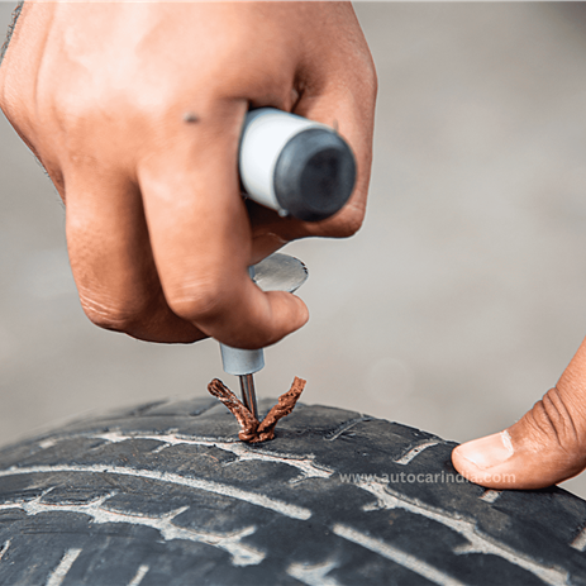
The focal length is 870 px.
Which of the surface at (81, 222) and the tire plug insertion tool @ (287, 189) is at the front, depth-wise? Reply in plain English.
Going with the tire plug insertion tool @ (287, 189).
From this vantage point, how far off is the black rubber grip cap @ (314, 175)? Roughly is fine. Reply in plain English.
263 mm from the camera.
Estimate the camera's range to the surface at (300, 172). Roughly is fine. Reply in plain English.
Roughly 261 mm.
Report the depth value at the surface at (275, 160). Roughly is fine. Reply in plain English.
It's roughly 267 mm from the lens.
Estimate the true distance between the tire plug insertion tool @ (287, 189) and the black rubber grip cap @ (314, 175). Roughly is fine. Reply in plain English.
approx 9 mm
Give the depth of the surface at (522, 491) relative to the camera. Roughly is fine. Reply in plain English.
Roughly 352 mm from the viewpoint.
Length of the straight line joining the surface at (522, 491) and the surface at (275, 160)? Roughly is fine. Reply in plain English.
Best guess: 179 mm.
